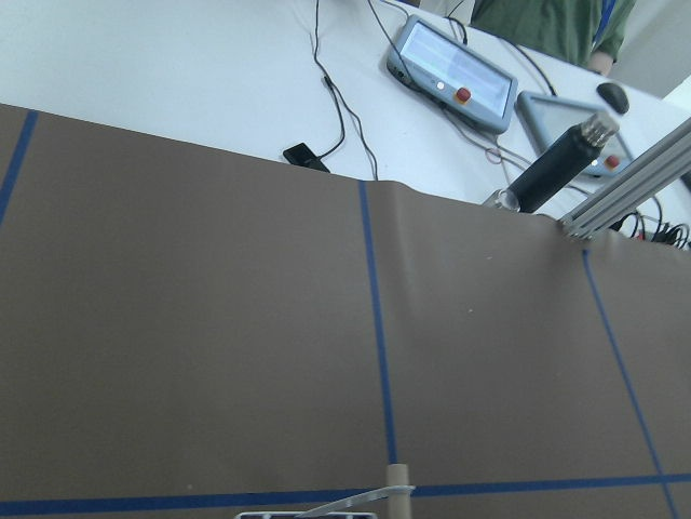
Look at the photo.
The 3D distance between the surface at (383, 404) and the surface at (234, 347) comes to seventeen centimetres.
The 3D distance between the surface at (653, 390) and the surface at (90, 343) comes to sixty-nine centimetres.
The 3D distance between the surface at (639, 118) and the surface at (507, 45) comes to thirty-nine centimetres.
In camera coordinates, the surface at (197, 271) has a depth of fifty-two centimetres.
